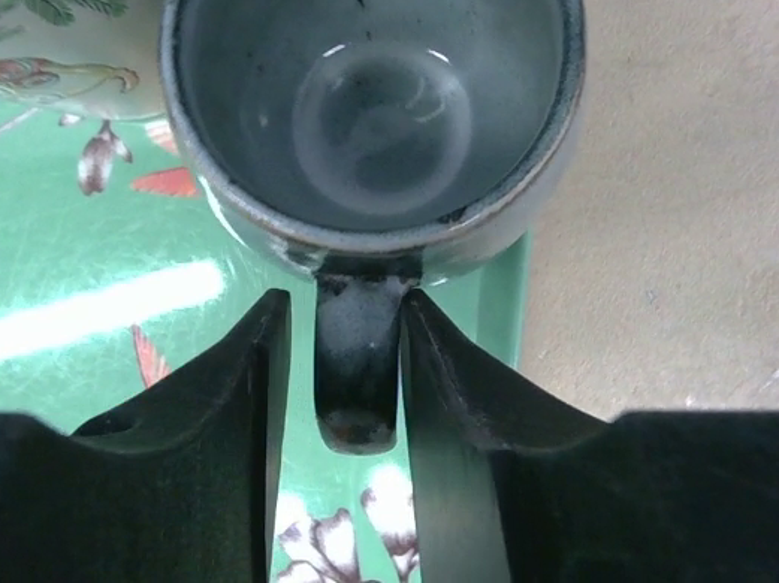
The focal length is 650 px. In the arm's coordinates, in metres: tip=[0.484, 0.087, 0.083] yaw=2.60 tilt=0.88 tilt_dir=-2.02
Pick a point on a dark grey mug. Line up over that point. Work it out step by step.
Dark grey mug: pixel (373, 41)
Going straight down, the gripper lands at: (344, 300)
Gap right in the picture ≈ 0.008 m
Gap up in the picture ≈ 0.056 m
Picture right, in the arm's axes = (cos(yaw), sin(yaw)) = (cos(2.60), sin(2.60)) = (-0.857, 0.516)
Picture up, in the arm's axes = (-sin(yaw), cos(yaw)) = (-0.516, -0.857)
Move = gap right × picture right + gap up × picture up = 0.008 × (-0.857, 0.516) + 0.056 × (-0.516, -0.857) = (-0.036, -0.044) m
Target = tip + move = (0.484, 0.087) + (-0.036, -0.044) = (0.448, 0.043) m
Distance to move = √((-0.036)² + (-0.044)²) = 0.057 m
Lined up before the move (within 0.02 m)? 0.057 ≥ 0.02, so no
